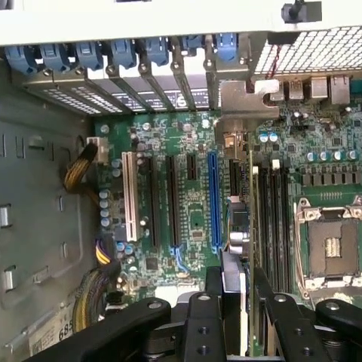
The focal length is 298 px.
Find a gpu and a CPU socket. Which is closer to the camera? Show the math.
Gpu: pixel (243, 241), depth ≈ 14.3 cm
CPU socket: pixel (333, 244), depth ≈ 29.4 cm
Comparison: 14.3 < 29.4
Closer: gpu
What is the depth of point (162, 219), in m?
0.297
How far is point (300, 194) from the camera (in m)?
0.294
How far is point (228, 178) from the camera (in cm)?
29.3
